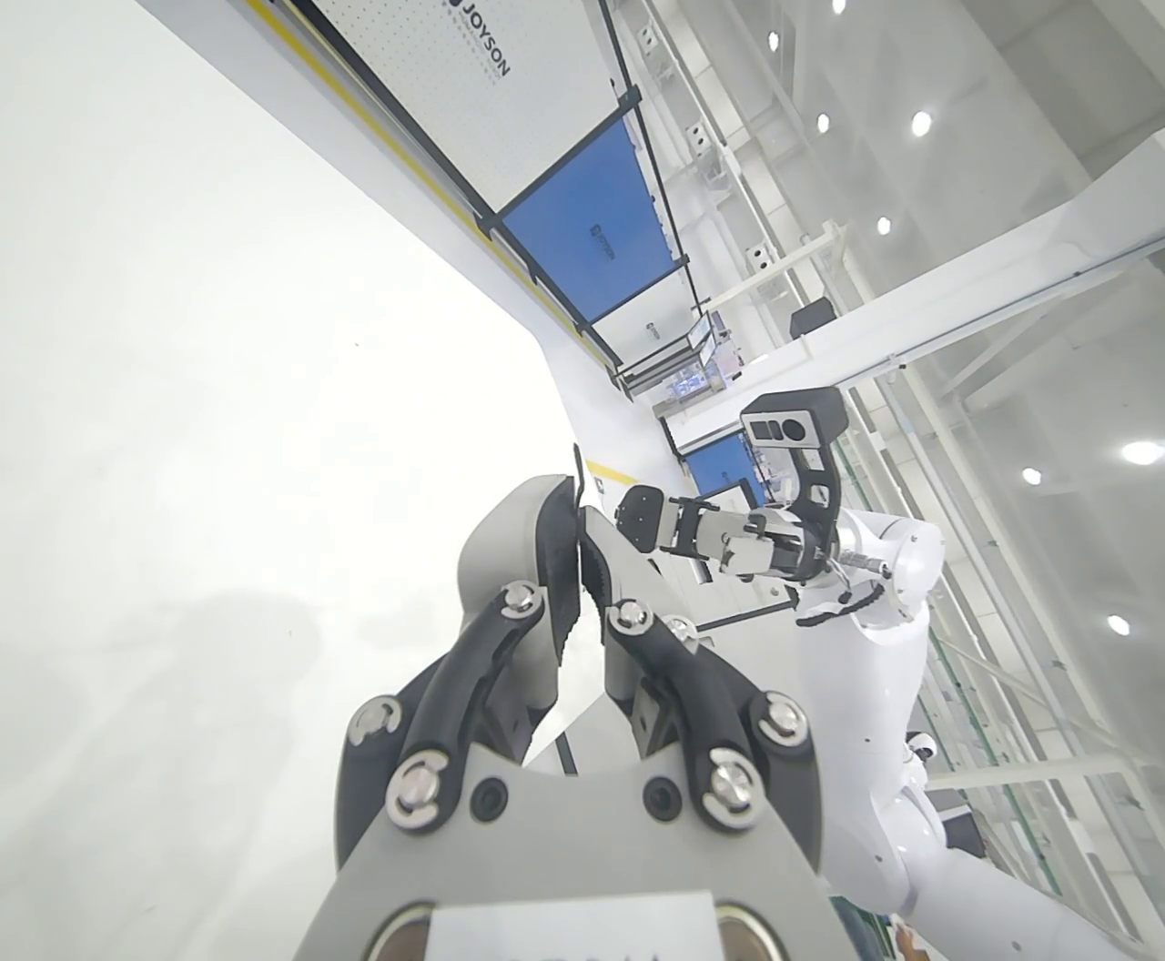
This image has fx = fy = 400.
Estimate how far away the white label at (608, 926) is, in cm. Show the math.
True span ≈ 3.2 cm
Opposite edges: (430, 926), (716, 926)
Apparent span = 716 − 430 = 286 px
Depth = focal length × true span / apparent span = 400 × 3.2 / 286 = 4.5 cm
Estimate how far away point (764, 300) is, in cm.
375.8
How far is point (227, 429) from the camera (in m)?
0.216
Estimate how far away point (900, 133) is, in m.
2.844
